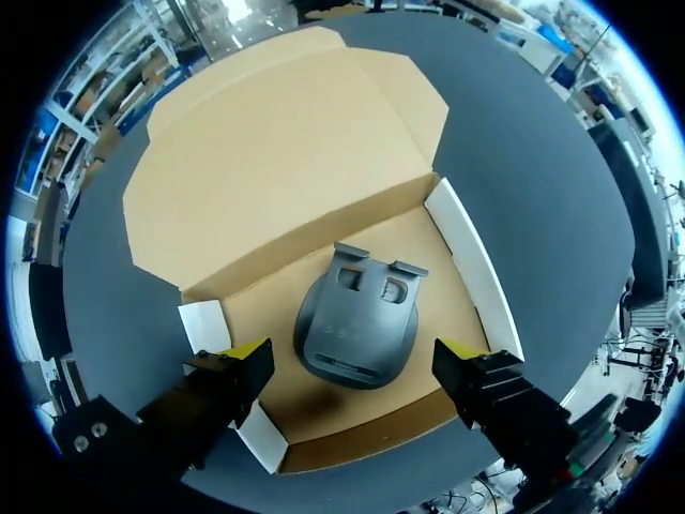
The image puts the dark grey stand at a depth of 135 mm.
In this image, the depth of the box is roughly 126 mm.
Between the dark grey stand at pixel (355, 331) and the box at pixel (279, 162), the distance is 116 mm.
